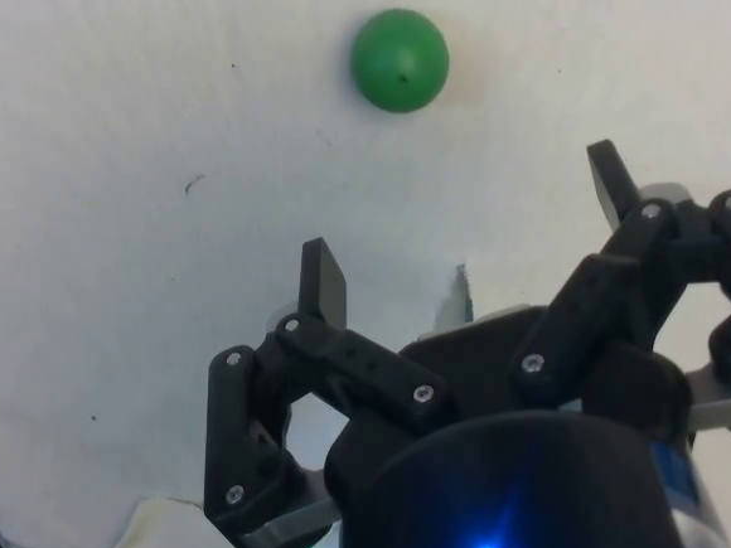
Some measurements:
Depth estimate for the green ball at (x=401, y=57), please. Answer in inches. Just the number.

13.0

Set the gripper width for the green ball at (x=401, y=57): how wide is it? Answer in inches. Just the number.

1.6

